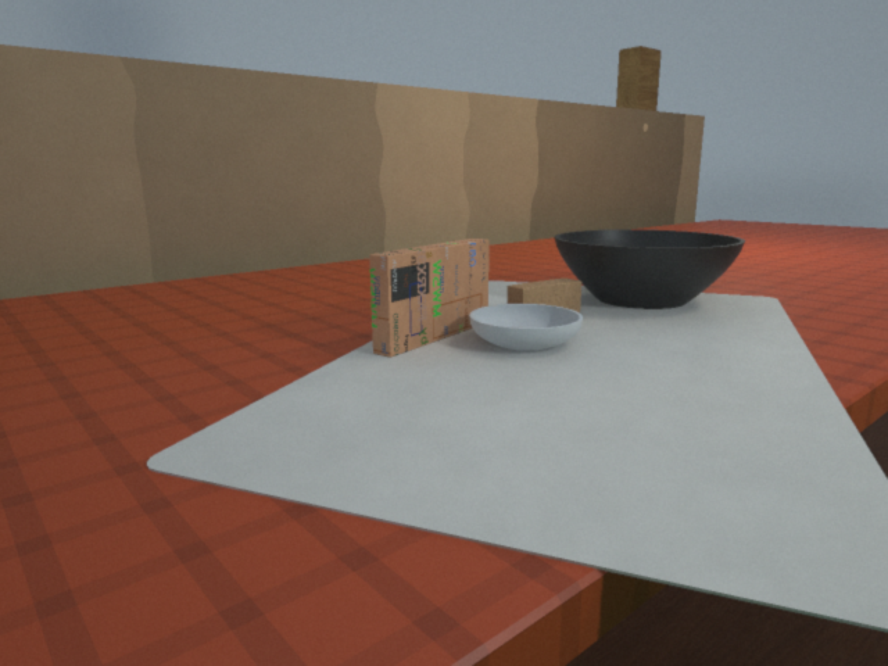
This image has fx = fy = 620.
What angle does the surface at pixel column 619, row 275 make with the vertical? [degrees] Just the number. 36
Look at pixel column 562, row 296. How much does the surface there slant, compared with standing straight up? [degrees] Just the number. 0
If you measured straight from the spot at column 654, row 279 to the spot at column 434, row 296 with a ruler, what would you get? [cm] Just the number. 21
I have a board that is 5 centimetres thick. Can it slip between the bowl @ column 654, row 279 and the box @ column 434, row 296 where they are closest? Yep.
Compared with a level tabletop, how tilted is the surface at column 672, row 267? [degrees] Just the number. 61
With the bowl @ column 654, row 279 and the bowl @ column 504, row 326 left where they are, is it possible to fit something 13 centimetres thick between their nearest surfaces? Nope.
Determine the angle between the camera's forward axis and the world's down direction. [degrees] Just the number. 75
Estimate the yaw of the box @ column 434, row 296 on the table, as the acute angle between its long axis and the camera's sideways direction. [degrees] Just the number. 53
